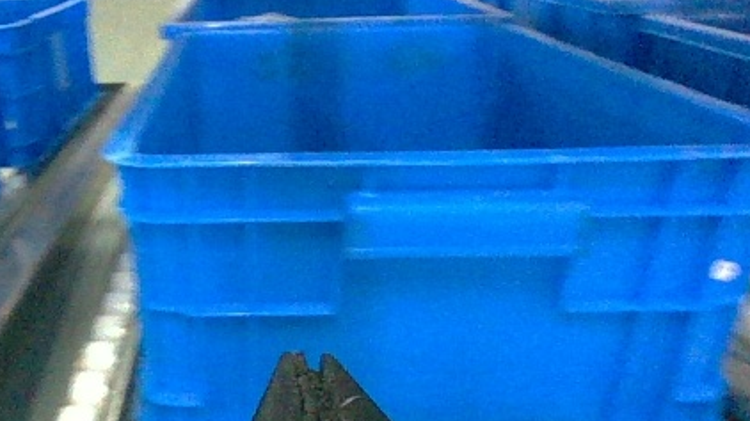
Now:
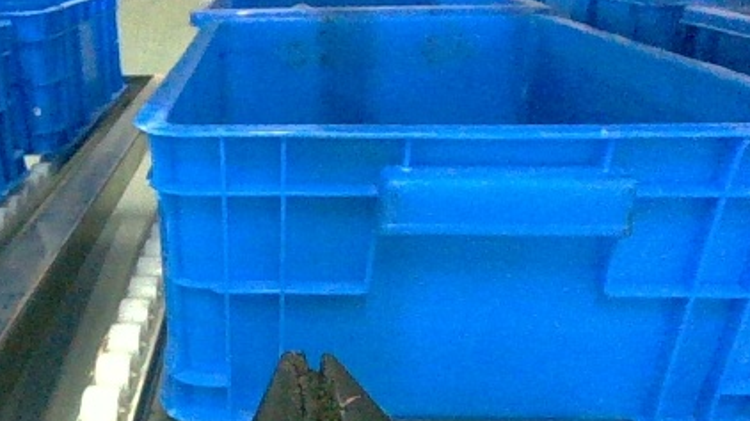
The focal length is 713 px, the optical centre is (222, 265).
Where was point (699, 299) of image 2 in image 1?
[650, 312]
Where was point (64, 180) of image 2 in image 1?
[38, 193]
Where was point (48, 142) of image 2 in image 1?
[22, 155]
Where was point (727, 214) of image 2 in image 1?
[675, 231]
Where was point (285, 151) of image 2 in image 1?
[251, 180]
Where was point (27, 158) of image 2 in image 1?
[1, 172]
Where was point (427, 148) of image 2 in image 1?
[389, 174]
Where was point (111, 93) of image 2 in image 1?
[84, 102]
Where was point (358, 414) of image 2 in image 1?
on the gripper
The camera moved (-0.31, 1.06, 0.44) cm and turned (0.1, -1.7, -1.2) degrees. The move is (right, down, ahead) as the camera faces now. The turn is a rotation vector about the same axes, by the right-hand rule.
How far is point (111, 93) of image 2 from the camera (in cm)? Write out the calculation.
Same point in image 1: (84, 102)
Lens distortion: small
With the camera's turn undone = (84, 102) rotated by (-0.1, 1.7, 1.2) degrees = (109, 102)
Disparity in y = 102 - 93 = 9 px, too small to triangulate
Depth by eye: about 102.3 cm
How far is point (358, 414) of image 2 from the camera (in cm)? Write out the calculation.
Same point in image 1: it moves with the camera, so can't triangulate
Depth by eye: about 8.1 cm
